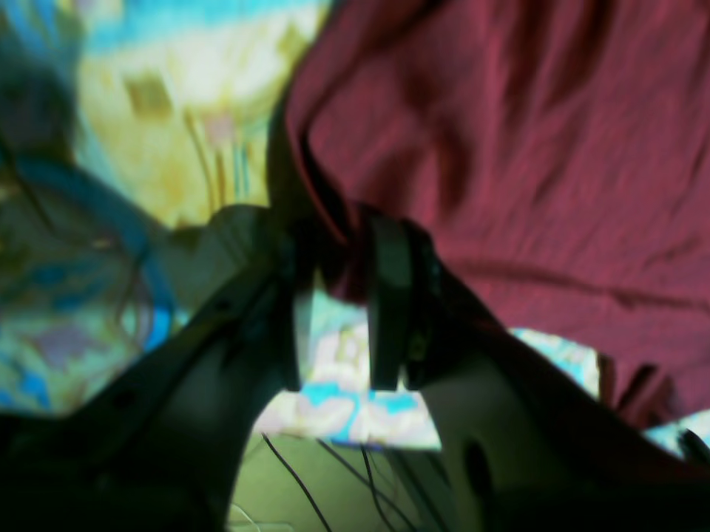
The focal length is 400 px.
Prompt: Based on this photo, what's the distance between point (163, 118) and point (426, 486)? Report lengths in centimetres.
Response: approx. 38.4 centimetres

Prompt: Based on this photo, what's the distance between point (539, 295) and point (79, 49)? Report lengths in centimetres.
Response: approx. 16.0 centimetres

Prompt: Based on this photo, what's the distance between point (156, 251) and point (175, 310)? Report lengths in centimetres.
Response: approx. 1.7 centimetres

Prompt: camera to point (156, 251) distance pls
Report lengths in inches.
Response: approx. 3.8 inches

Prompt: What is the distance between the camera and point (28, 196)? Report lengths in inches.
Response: approx. 3.2 inches

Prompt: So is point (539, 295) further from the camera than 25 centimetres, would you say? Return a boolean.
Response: false

